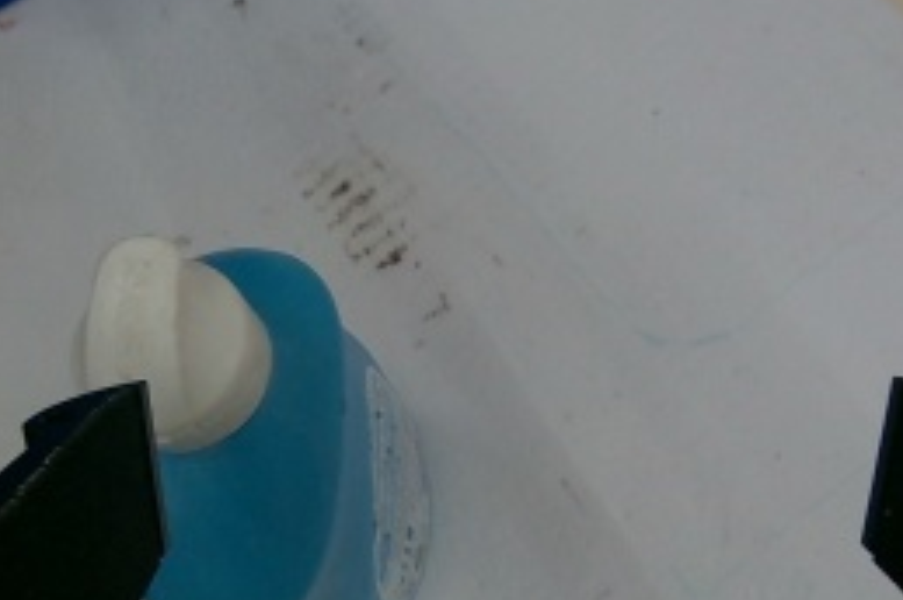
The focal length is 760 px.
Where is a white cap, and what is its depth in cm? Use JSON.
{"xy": [172, 333], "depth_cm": 12.4}
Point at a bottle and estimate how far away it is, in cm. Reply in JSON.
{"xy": [287, 437], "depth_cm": 14.9}
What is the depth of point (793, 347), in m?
0.309
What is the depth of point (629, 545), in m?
0.292
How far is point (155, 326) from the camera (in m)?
0.124
